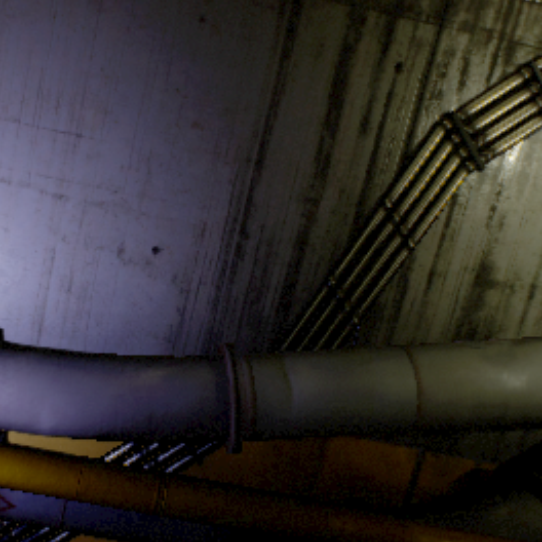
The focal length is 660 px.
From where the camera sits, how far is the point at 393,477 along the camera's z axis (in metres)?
5.21

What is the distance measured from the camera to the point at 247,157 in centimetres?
464

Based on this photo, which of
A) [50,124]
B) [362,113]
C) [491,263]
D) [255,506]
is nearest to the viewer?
[255,506]

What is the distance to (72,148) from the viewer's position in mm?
4387

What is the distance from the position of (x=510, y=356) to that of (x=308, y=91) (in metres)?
2.13

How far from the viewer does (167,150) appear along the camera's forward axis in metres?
4.52

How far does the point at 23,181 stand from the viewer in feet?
14.3

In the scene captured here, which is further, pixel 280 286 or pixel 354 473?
pixel 354 473

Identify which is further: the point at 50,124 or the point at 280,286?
the point at 280,286

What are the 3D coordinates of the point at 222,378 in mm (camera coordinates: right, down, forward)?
(-286, 601, 3629)

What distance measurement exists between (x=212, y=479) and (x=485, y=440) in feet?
6.86

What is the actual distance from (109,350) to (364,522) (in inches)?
80.4

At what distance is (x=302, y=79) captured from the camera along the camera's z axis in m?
4.64

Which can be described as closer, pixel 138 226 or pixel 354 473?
pixel 138 226

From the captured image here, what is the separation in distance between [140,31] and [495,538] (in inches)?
155

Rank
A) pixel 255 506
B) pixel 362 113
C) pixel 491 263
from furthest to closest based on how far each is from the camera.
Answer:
pixel 491 263 > pixel 362 113 > pixel 255 506

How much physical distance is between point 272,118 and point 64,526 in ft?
10.1

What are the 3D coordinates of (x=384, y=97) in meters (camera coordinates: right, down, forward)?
(0.73, -1.17, 4.78)

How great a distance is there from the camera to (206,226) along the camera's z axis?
465 centimetres

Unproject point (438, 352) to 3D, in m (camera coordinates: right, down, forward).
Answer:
(0.91, 0.47, 3.95)

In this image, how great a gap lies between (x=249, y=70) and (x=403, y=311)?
203 cm

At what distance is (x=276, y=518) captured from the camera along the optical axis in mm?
3892

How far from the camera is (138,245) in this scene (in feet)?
15.0
